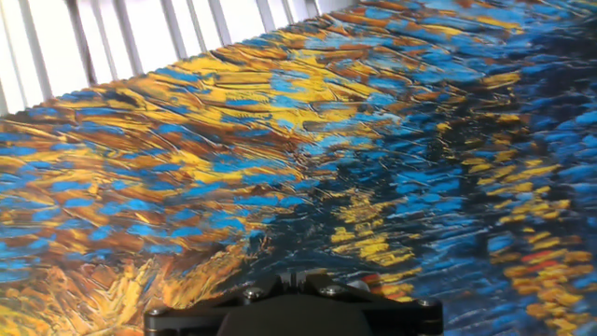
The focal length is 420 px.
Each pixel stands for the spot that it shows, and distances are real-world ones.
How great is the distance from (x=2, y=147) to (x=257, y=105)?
0.212 m

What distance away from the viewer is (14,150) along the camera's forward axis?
347 millimetres

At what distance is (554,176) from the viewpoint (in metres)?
0.346

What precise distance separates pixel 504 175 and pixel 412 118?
0.088 m

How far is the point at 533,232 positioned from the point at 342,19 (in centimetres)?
23.5

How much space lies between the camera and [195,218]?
34.2 cm

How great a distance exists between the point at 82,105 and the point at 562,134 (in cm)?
39.6

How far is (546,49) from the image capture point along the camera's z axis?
13.98 inches

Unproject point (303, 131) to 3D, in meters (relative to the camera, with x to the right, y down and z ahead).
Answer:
(0.002, -0.027, 0.350)

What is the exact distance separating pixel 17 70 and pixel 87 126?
0.079 meters

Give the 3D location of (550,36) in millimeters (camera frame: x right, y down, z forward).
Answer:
(210, -107, 356)

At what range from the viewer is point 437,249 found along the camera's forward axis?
0.342 m

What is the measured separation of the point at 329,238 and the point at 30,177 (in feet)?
0.818

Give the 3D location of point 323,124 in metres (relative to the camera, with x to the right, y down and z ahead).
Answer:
(0.018, -0.033, 0.350)

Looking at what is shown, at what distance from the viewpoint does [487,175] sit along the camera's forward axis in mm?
346

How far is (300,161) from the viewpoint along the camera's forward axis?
1.141 ft

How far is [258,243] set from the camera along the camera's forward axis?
0.344 meters

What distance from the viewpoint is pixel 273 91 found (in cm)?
35.2
